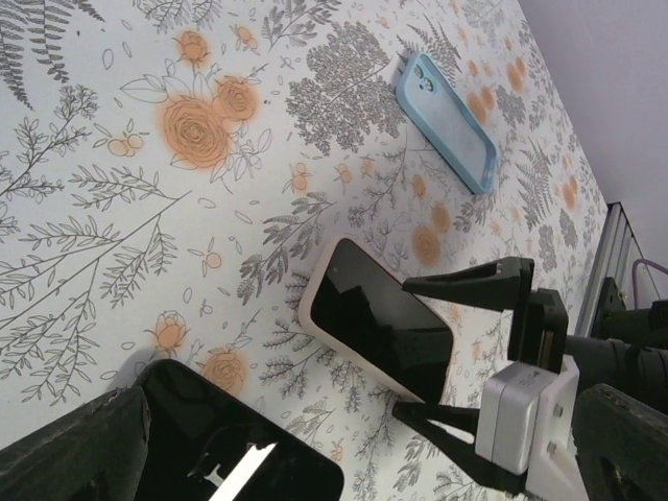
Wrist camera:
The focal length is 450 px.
Estimate depth: pixel (143, 242). Measure in cm. Digits only. 23.8
Estimate depth: pixel (40, 329). Measure in cm. Digits only. 20.1
Estimate depth: pixel (295, 306). Measure in cm. Digits only. 29.4
